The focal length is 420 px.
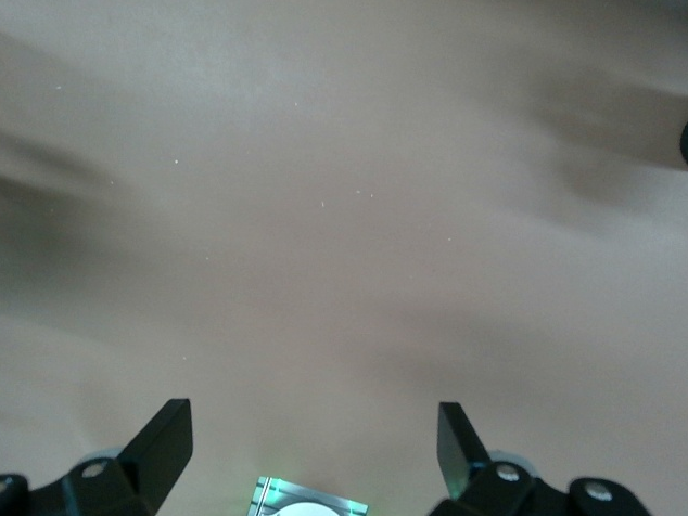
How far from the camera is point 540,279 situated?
631mm

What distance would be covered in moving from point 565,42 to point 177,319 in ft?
2.263

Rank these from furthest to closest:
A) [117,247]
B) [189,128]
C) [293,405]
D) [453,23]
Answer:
[293,405] → [117,247] → [189,128] → [453,23]

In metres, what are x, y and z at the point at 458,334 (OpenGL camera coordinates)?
(0.179, -0.119, -0.654)

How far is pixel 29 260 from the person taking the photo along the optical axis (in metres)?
0.648

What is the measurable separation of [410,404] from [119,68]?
665 mm

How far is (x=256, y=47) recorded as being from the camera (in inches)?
22.53

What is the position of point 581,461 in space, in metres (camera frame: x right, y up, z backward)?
(0.399, -0.342, -0.696)

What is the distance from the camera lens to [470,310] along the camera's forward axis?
64.5cm

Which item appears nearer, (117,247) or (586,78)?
(586,78)

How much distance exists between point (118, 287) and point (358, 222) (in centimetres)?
38.7

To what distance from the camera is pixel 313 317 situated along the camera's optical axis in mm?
654

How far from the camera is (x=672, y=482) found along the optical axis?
2.295 ft

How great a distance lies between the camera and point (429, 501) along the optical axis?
721 millimetres

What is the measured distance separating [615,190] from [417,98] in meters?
0.317

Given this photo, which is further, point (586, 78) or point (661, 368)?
point (661, 368)

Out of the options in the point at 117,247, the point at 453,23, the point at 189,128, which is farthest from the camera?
the point at 117,247

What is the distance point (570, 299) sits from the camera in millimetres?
636

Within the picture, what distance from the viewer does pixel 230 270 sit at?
64.2 cm

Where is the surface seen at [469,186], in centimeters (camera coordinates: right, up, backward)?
(18.1, 10.3, -60.5)

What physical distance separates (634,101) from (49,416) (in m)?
1.033

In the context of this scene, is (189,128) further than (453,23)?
Yes

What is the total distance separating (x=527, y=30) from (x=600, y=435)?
2.091ft
